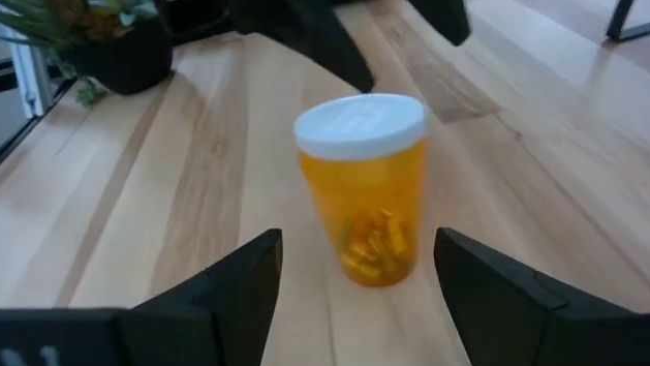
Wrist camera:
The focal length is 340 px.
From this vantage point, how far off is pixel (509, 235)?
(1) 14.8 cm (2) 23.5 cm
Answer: 1
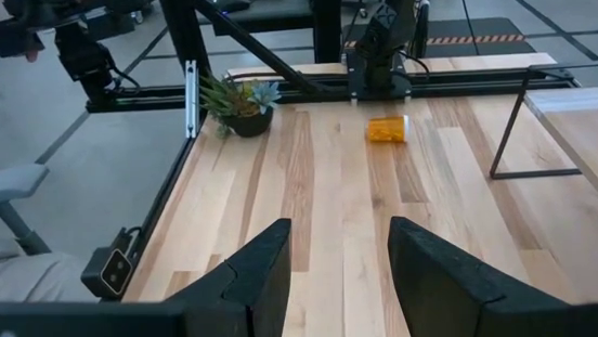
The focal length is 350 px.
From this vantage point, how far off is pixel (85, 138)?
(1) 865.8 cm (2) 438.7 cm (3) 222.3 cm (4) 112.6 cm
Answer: 3
